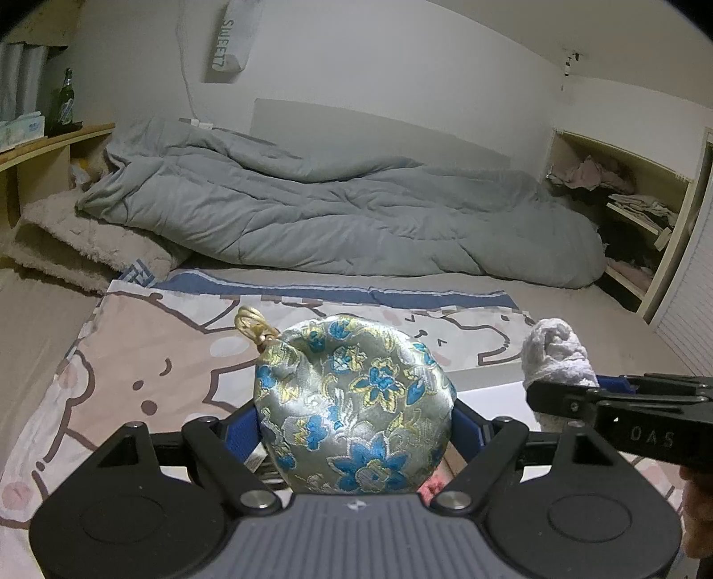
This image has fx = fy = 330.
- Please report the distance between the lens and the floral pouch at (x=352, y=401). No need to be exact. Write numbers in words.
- Twelve centimetres
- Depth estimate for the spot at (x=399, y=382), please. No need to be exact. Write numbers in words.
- Thirteen centimetres
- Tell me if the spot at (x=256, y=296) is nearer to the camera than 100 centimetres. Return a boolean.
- True
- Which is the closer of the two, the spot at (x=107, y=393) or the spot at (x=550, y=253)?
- The spot at (x=107, y=393)
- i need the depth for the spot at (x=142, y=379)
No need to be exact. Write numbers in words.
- Forty-two centimetres
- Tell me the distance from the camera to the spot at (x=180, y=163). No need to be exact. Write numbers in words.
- Seventy-three centimetres
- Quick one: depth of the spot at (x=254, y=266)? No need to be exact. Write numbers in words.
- Seventy-eight centimetres
